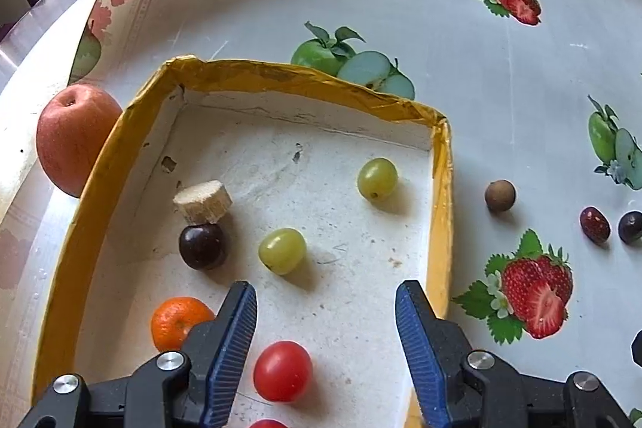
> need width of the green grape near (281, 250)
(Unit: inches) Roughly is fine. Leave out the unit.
1
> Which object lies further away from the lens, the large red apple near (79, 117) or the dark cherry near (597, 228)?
dark cherry
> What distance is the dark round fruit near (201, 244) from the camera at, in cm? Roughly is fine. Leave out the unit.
19
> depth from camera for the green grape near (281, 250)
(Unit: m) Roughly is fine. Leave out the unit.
0.19
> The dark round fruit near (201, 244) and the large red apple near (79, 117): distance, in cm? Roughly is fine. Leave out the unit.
11
